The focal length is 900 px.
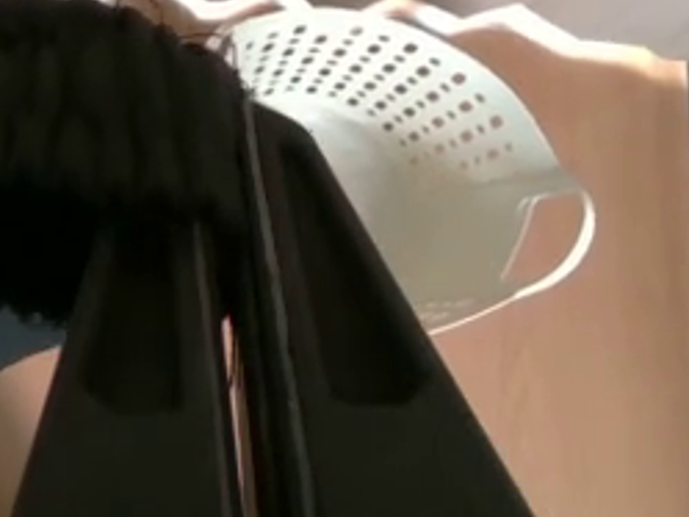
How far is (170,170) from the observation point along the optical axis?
4.04 inches

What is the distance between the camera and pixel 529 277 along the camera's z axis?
109.6 centimetres

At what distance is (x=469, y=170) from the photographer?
126.3 cm

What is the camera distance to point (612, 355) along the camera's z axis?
151.1 centimetres

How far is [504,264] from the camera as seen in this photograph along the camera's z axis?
3.718 feet

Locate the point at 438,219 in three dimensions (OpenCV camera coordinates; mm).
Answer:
(122, -54, 1300)

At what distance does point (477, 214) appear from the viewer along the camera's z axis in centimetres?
123.2

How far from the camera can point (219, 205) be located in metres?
0.102

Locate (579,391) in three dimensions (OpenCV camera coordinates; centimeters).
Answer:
(33.6, 19.4, 148.0)

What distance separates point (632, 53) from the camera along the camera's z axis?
1.621m

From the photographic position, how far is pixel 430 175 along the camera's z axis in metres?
1.326
